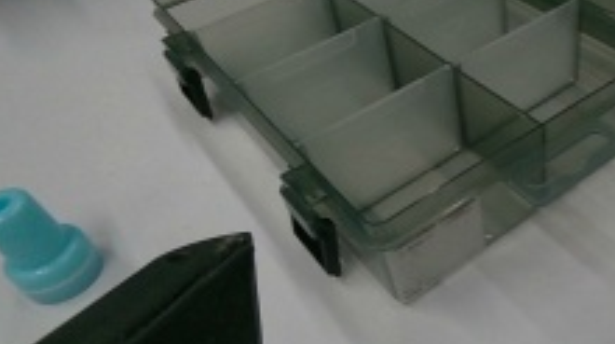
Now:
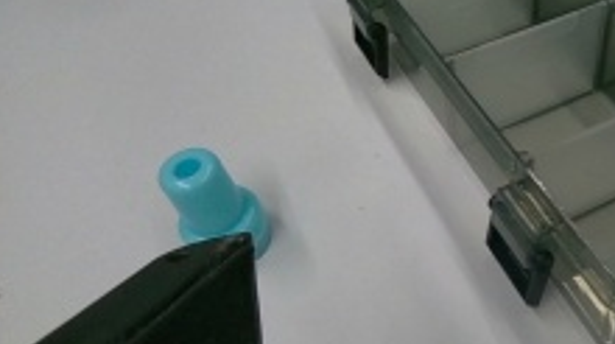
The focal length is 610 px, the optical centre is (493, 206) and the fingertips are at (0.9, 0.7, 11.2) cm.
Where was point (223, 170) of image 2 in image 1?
[37, 206]
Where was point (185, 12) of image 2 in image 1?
[26, 93]
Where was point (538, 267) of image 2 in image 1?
[322, 234]
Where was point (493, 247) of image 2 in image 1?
[298, 234]
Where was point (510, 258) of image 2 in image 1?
[305, 236]
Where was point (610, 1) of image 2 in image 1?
[382, 16]
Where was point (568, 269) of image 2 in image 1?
[342, 227]
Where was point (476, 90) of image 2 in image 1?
[264, 103]
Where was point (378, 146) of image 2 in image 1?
[204, 175]
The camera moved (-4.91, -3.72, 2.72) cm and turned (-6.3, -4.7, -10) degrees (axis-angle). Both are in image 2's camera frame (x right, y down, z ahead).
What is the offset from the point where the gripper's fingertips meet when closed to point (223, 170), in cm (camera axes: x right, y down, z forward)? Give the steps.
Same point in image 1: (37, 206)
Lens distortion: small
Without the rotation = (37, 206) rotated by (6.3, 4.7, 10) degrees = (118, 69)
Parallax in x = 118 - 223 = -105 px
Pixels from centre = 118 - 493 = -375 px
Depth = (focal length * move right - pixels from centre * move ahead) / parallax = (610 * (-4.91) - (-375) * 2.72) / (-105) = (-2995.1 - (-1020)) / (-105) = -1975.1 / (-105) = 18.8 cm
Right of the camera = (x - centre x) * depth / focal length = (223 - 493) * 18.8 / 610 = -8.3 cm
Down from the camera = (y - centre y) * depth / focal length = (170 - 206) * 18.8 / 610 = -1.1 cm
Offset = (right, down, depth) - fingertips = (-8.3, -1.1, 18.8) - (0.9, 0.7, 11.2) = (-9.2, -1.8, 7.6) cm
Between the fingers? no
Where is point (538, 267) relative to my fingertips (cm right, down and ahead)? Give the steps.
Same point in image 1: (322, 234)
Lens distortion: small
Without the rotation = (322, 234) rotated by (6.3, 4.7, 10) degrees = (378, 142)
Parallax in x = 378 - 538 = -160 px
Pixels from centre = 378 - 493 = -115 px
Depth = (focal length * move right - pixels from centre * move ahead) / parallax = (610 * (-4.91) - (-115) * 2.72) / (-160) = (-2995.1 - (-312.8)) / (-160) = -2682.3 / (-160) = 16.8 cm
Right of the camera = (x - centre x) * depth / focal length = (538 - 493) * 16.8 / 610 = 1.2 cm
Down from the camera = (y - centre y) * depth / focal length = (267 - 206) * 16.8 / 610 = 1.7 cm
Offset = (right, down, depth) - fingertips = (1.2, 1.7, 16.8) - (0.9, 0.7, 11.2) = (0.3, 1.0, 5.6) cm
Between the fingers? no
